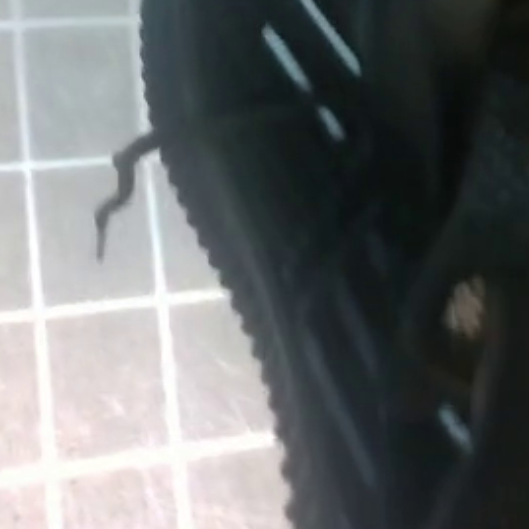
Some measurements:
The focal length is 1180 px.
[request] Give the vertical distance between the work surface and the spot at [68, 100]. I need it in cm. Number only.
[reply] 0.0
